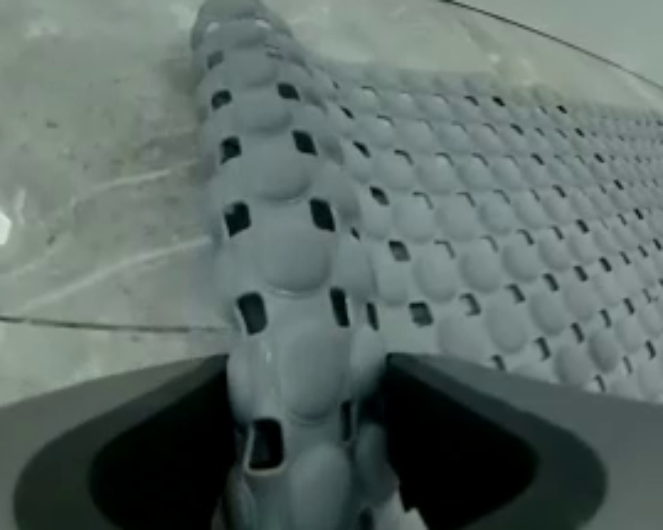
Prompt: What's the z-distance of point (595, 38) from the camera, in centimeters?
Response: 42.3 centimetres

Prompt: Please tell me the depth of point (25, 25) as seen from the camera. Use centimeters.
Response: 15.8 centimetres

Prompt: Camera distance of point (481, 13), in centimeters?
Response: 37.4 centimetres

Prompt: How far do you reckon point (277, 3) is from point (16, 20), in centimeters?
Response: 19.2 centimetres

